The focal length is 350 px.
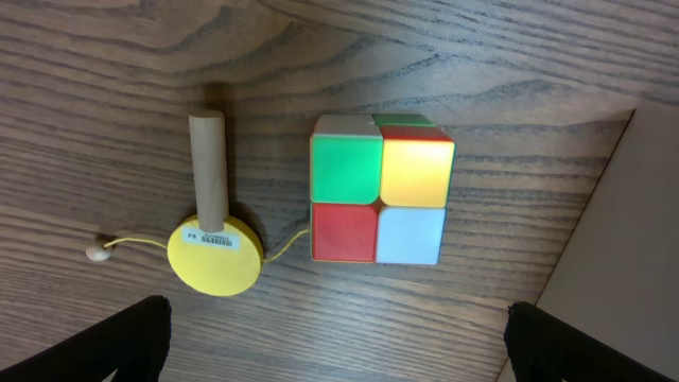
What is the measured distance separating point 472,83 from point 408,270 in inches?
4.02

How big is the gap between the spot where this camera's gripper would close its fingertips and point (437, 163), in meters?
0.06

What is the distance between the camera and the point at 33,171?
0.582 ft

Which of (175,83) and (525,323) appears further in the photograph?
(175,83)

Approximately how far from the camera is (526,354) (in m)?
0.09

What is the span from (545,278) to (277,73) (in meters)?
0.18

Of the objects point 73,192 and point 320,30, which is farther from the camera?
point 73,192

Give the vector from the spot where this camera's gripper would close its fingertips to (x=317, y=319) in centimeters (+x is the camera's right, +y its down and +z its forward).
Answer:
(-1.3, 4.3, 11.1)

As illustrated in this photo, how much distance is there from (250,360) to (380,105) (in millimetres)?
177

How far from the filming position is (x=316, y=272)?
194 mm

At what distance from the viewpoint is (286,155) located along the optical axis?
170 mm

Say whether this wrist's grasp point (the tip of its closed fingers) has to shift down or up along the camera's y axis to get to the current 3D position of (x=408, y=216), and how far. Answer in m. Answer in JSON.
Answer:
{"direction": "up", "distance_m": 0.025}

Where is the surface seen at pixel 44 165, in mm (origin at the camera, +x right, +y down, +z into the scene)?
(-153, -14, 176)

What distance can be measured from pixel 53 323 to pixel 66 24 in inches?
6.99

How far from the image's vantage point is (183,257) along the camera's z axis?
0.595 feet

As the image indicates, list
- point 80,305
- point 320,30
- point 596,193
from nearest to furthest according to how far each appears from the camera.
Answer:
point 320,30 → point 596,193 → point 80,305

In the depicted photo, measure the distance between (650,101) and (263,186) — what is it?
0.19 metres

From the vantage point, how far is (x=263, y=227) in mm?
185

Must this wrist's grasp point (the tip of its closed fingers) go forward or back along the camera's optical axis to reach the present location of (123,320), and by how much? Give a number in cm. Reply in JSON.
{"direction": "back", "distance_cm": 1.9}

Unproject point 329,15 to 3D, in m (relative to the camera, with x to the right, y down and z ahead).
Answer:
(-0.005, -0.076, 0.148)

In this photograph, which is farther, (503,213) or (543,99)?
(503,213)

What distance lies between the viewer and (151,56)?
0.16m

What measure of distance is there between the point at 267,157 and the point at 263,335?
4.49 inches

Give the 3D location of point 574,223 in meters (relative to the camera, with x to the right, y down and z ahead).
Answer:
(0.123, 0.016, 0.180)

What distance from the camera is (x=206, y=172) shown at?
0.16 meters

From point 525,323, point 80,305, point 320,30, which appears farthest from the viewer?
point 80,305

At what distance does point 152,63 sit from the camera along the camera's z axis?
6.16 inches
